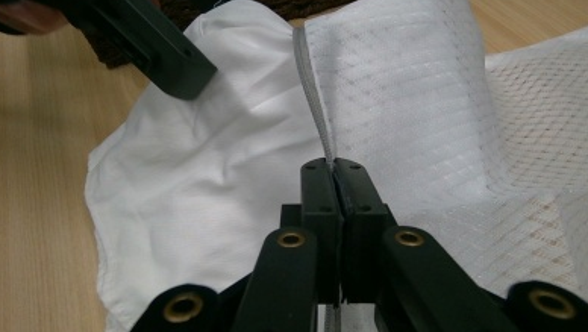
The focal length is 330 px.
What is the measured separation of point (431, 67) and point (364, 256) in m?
0.130

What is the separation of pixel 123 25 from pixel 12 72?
0.215 meters

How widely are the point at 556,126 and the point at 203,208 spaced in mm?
269

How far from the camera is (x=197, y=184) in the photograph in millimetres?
225

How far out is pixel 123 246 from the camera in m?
0.207

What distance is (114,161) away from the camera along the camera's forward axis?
0.790 ft

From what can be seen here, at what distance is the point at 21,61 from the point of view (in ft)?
0.982

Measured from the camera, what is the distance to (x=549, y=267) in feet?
0.635

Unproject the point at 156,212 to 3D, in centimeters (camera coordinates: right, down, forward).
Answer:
(-9.0, 3.1, 21.8)

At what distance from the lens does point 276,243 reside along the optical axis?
68 mm

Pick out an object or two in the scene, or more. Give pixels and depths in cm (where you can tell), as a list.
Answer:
- grey zipper tape (312, 94)
- white garment (200, 178): 22.6 cm
- mesh laundry bag (406, 78)

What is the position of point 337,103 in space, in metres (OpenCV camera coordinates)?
(0.020, -0.028, 0.148)

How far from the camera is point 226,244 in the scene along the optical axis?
20.6 cm

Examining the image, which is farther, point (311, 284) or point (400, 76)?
point (400, 76)

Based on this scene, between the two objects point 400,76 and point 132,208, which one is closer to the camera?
point 400,76

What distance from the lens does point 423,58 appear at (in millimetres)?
167

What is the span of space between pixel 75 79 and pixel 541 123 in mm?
386

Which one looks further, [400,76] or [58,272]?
[58,272]
